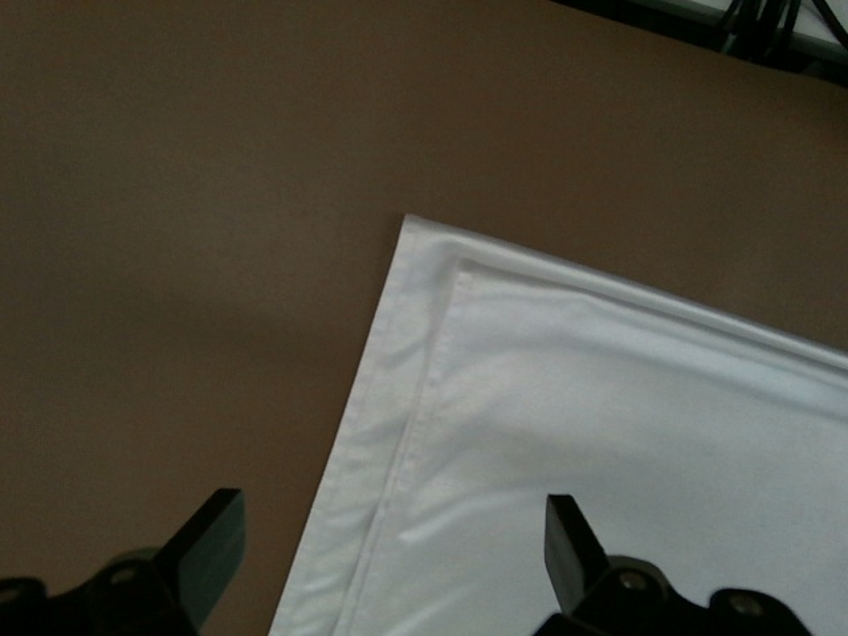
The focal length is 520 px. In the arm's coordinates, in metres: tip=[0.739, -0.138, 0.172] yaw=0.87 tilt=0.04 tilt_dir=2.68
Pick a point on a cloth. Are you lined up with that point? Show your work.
Cloth: at (522, 376)
Where the gripper would land: (415, 407)
Gap right in the image ≈ 0.069 m
Gap up in the image ≈ 0.019 m
Image right, in the arm's axes = (cos(yaw), sin(yaw)) = (cos(0.87), sin(0.87)) = (0.645, 0.764)
Image up, in the arm's axes = (-sin(yaw), cos(yaw)) = (-0.764, 0.645)
Move = gap right · image right + gap up · image up = 0.069 · (0.645, 0.764) + 0.019 · (-0.764, 0.645) = (0.030, 0.065) m
Goal = tip + move = (0.739, -0.138) + (0.030, 0.065) = (0.769, -0.073) m
Distance to move = √(0.030² + 0.065²) = 0.072 m
Lined up (within 0.02 m)? 0.072 ≥ 0.02, so no
